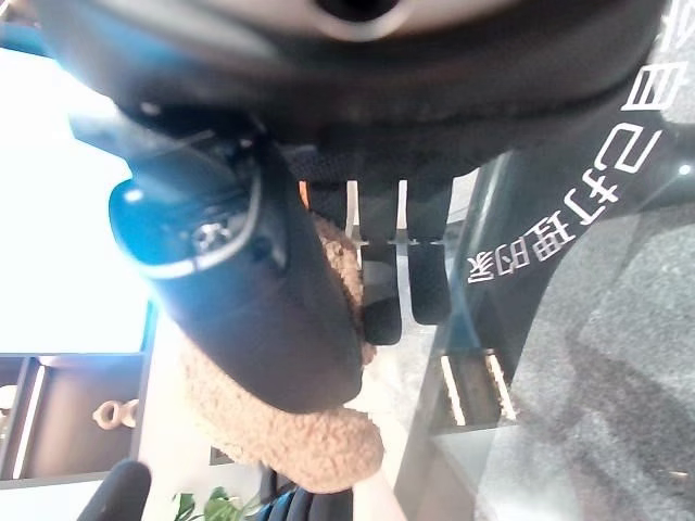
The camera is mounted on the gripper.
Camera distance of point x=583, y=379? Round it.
21 centimeters
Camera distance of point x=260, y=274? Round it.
6 centimeters
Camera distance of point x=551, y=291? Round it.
23 centimeters
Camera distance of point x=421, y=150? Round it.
6 centimeters
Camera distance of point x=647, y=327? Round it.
18 centimeters
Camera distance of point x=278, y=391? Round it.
9 centimeters
